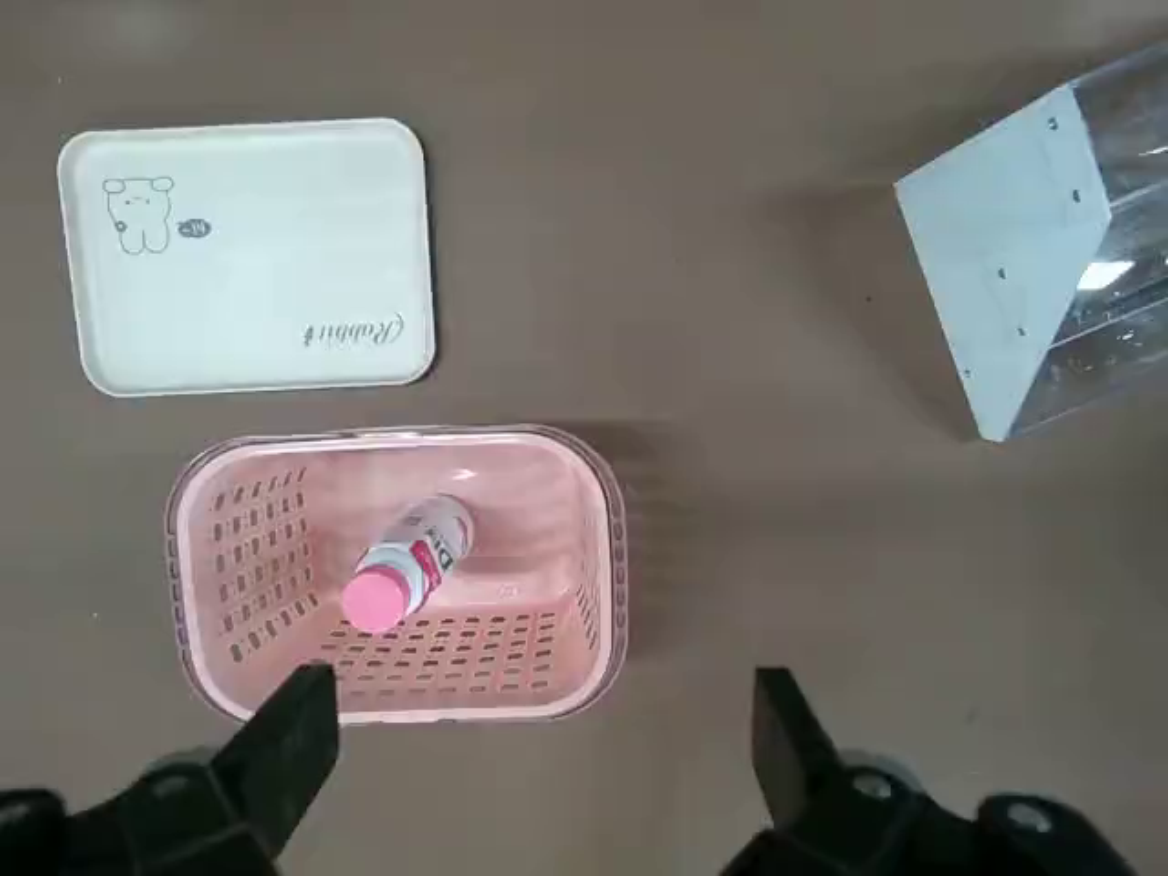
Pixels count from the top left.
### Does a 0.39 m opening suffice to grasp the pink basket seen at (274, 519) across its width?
Yes

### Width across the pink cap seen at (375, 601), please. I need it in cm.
It measures about 4 cm.

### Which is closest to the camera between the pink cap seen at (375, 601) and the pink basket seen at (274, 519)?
Looks like the pink cap.

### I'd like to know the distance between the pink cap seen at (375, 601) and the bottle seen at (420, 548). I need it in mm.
The distance is about 59 mm.

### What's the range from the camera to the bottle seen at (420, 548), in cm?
I'd estimate 48 cm.

